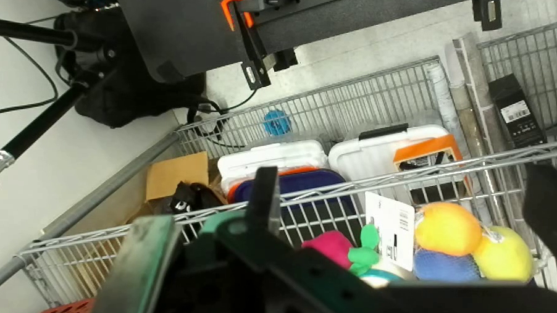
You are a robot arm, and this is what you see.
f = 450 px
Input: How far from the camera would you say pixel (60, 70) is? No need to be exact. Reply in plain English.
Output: In camera coordinates, pixel (60, 70) has a depth of 1.16 m.
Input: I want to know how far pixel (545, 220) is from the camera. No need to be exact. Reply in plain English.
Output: From where the picture was taken, pixel (545, 220) is about 0.14 m away.
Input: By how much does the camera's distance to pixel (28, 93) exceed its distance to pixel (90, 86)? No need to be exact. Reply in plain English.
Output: Along the viewing axis, pixel (28, 93) lies beyond pixel (90, 86) by 0.56 m.
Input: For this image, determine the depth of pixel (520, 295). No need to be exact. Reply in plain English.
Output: The estimated depth of pixel (520, 295) from the camera is 0.09 m.
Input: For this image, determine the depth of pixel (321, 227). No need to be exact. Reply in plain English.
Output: The estimated depth of pixel (321, 227) from the camera is 0.72 m.
